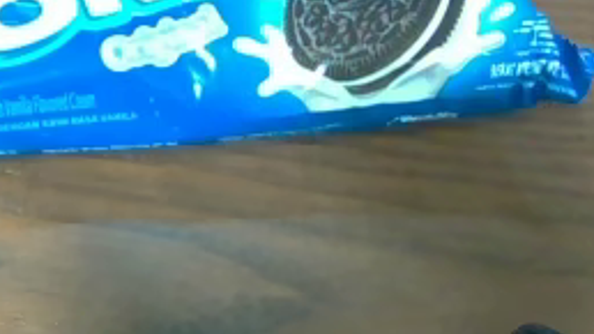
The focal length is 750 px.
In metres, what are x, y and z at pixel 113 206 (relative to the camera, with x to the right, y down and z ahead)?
(-0.049, 0.011, 0.197)

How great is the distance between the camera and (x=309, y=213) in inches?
8.22

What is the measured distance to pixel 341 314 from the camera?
0.198 meters

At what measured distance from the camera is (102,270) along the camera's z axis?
189mm

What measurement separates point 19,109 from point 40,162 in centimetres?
2.8

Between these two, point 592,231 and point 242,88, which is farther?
point 592,231

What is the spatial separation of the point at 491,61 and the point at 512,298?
61 mm

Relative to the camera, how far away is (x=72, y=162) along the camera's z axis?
200mm

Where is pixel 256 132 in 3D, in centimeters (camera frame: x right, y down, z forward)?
(-1.1, -0.9, 19.4)

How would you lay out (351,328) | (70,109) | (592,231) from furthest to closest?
1. (592,231)
2. (351,328)
3. (70,109)

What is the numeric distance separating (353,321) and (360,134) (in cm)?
5.4

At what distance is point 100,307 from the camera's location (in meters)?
0.185

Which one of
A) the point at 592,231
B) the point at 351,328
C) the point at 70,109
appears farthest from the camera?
the point at 592,231

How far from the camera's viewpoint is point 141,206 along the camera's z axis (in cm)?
19.9

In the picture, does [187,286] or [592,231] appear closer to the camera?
[187,286]

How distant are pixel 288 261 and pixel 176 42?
2.53 inches

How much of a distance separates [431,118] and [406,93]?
0.015 meters

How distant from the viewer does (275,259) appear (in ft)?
0.658

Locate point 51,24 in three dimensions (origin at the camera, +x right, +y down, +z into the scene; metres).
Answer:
(-0.060, -0.035, 0.176)

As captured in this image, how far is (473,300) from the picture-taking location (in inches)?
8.16

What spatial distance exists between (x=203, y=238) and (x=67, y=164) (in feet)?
0.140

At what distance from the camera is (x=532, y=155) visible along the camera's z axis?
23.1 centimetres
